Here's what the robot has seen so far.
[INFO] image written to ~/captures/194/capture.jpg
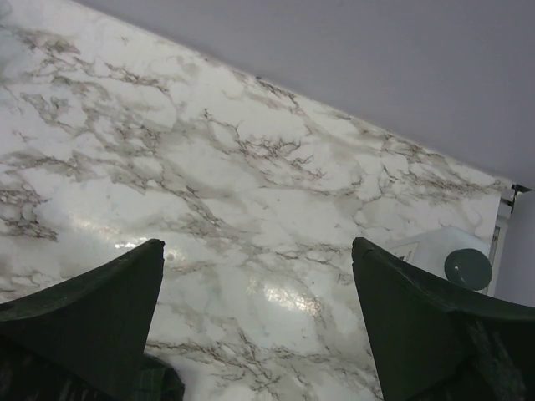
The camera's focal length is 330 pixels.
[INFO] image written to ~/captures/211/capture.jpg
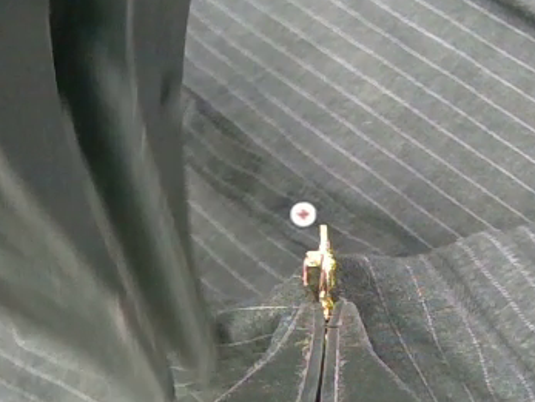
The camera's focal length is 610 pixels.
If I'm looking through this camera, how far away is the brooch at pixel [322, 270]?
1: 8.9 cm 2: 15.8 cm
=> 2
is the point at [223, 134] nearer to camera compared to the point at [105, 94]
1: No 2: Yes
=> 1
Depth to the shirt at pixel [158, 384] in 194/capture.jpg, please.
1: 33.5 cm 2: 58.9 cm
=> 1
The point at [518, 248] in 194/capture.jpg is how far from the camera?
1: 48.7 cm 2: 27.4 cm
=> 1
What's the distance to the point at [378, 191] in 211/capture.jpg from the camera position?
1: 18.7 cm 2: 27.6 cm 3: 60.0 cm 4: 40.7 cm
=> 2
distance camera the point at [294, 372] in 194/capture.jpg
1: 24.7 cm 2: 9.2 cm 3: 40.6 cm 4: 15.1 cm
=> 3
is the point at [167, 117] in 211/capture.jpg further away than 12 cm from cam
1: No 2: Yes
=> 2
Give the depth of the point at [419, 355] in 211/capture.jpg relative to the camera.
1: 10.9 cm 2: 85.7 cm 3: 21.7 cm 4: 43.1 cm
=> 3
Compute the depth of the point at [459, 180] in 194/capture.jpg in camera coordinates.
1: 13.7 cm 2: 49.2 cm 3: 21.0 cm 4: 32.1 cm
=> 2
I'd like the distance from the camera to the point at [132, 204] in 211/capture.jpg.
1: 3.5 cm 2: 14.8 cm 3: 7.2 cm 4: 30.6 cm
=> 2
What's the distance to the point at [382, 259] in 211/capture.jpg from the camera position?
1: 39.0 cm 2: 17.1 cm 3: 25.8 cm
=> 3
